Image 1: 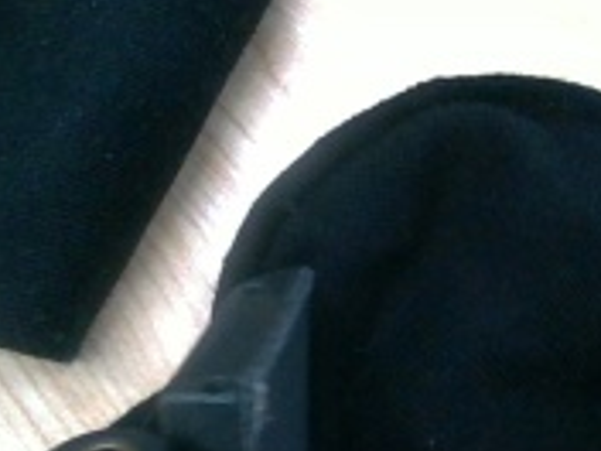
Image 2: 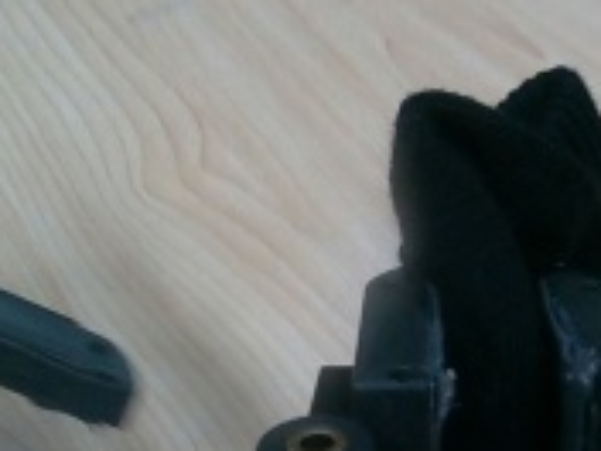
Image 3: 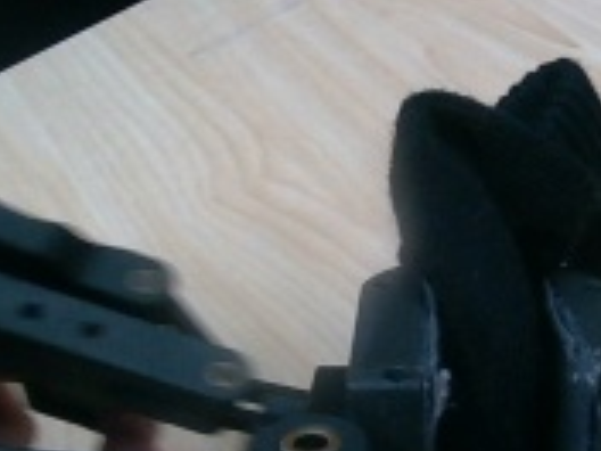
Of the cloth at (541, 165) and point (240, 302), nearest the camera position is the cloth at (541, 165).
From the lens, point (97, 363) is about 13.3 centimetres away.
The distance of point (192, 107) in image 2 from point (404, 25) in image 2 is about 11.0 centimetres.
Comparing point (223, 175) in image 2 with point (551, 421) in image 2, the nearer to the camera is point (551, 421) in image 2.
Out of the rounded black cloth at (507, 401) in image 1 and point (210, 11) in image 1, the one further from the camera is point (210, 11) in image 1.
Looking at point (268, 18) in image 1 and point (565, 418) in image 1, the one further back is point (268, 18) in image 1.
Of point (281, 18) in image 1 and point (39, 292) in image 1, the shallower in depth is point (39, 292) in image 1.
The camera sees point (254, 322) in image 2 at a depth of 26.7 centimetres.
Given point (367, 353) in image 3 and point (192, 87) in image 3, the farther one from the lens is point (192, 87) in image 3.
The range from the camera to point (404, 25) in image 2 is 37.0 centimetres.
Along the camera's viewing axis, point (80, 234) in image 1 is 10.9 centimetres out.
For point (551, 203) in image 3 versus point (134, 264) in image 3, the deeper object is point (134, 264) in image 3.
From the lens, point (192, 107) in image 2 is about 35.0 centimetres away.
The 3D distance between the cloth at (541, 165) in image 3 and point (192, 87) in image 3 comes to 33.7 centimetres.
